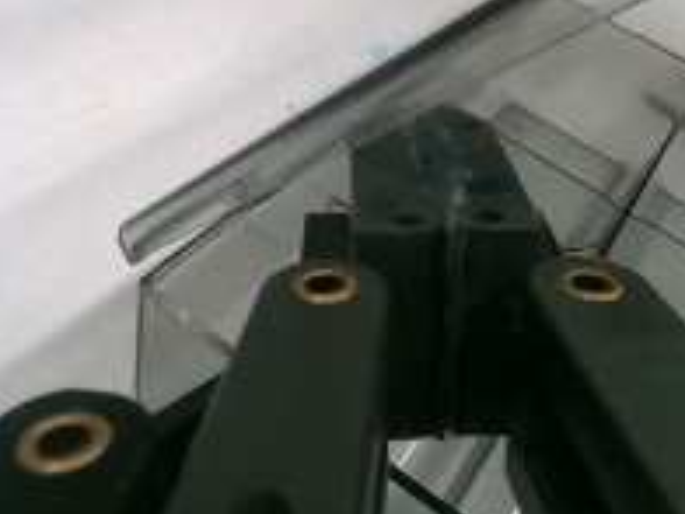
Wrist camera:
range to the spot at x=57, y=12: 0.241 m
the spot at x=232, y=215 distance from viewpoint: 0.141 m
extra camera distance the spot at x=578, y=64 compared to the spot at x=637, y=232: 0.066 m
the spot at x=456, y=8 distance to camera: 0.308 m
